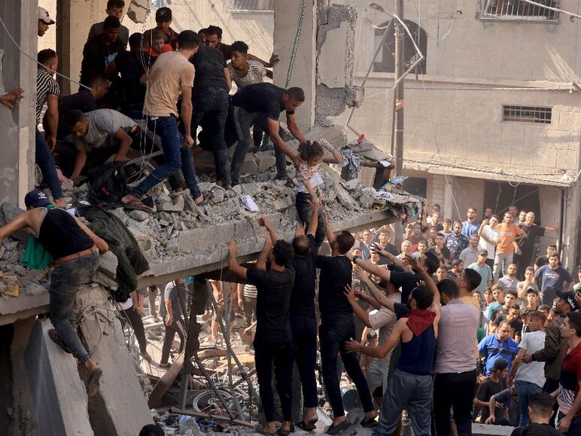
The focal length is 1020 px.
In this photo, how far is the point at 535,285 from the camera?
1652 centimetres

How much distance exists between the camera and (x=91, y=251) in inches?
333

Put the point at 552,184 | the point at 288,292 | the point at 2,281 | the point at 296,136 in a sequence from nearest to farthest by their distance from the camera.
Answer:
1. the point at 2,281
2. the point at 288,292
3. the point at 296,136
4. the point at 552,184

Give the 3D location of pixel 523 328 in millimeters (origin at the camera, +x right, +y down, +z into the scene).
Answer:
(2963, 1407, 12966)

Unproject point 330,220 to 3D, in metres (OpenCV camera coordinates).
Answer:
(0.49, 0.03, 12.55)

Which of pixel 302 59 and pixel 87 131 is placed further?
pixel 302 59

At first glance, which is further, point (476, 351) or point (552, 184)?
point (552, 184)

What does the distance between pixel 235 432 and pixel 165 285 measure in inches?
226

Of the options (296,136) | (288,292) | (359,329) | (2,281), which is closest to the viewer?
(2,281)

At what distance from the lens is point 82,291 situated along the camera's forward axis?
8.93m

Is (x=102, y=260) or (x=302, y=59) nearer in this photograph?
(x=102, y=260)

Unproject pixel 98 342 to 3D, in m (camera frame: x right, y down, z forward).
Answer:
(-1.72, 1.11, 9.05)

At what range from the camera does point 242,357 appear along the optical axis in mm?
15836

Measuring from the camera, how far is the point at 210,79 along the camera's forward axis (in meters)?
11.3

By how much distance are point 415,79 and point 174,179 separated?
52.2 feet

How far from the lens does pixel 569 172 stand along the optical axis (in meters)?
24.2

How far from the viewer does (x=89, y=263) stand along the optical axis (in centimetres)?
843

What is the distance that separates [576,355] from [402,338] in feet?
5.42

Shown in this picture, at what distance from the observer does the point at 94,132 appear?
10.5 metres

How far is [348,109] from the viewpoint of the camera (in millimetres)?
26661

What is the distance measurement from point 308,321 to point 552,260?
7392 mm

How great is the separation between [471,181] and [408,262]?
47.9 ft

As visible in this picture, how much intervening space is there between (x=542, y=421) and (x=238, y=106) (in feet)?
18.4
